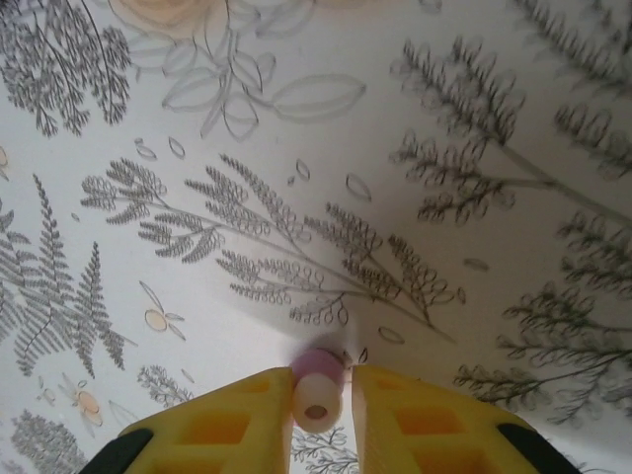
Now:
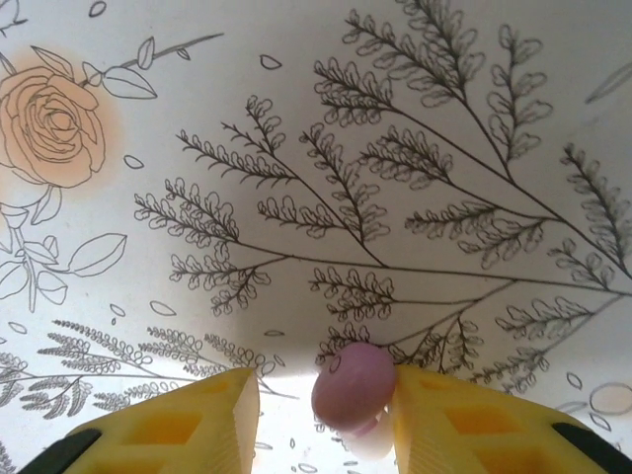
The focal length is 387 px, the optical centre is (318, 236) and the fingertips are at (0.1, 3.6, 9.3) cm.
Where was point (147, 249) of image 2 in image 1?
[382, 112]
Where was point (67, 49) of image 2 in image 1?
out of view
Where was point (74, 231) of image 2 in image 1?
[304, 59]
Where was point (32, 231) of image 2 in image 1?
[251, 41]
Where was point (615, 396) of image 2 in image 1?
out of view
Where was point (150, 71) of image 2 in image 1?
out of view
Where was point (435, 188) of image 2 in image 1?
out of view
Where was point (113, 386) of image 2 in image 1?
[248, 250]
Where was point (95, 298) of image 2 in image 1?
[284, 147]
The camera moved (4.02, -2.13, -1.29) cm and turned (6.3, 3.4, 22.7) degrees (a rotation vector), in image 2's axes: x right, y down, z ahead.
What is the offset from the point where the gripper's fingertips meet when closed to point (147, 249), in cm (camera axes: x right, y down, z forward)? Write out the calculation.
In image 1: (382, 112)
Lens distortion: small
With the camera's turn undone = (382, 112) rotated by (-6.3, -3.4, -22.7) degrees = (315, 147)
Disparity in x = 315 - 147 = 168 px
Pixels from centre = 315 - 318 = -3 px
Depth = (focal length × move right - pixels from centre × move ahead) / disparity = (387 × 4.02 - (-3) × (-1.29)) / 168 = (1555.74 - 3.87) / 168 = 1551.87 / 168 = 9.2 cm
Right of the camera = (x - centre x) × depth / focal length = (147 - 318) × 9.2 / 387 = -4.1 cm
Down from the camera = (y - centre y) × depth / focal length = (249 - 236) × 9.2 / 387 = 0.3 cm
Offset = (right, down, depth) - fingertips = (-4.1, 0.3, 9.2) - (0.1, 3.6, 9.3) = (-4.2, -3.3, -0.1) cm
Between the fingers? no
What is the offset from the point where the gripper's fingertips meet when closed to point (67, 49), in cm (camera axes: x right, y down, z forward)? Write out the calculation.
In image 1: out of view, so can't triangulate
Estimated depth ≈ 7.8 cm
Right of the camera = (x - centre x) × depth / focal length = (67 - 318) × 7.8 / 387 = -5.1 cm
Down from the camera = (y - centre y) × depth / focal length = (49 - 236) × 7.8 / 387 = -3.8 cm
Offset = (right, down, depth) - fingertips = (-5.1, -3.8, 7.8) - (0.1, 3.6, 9.3) = (-5.2, -7.4, -1.5) cm
Between the fingers? no
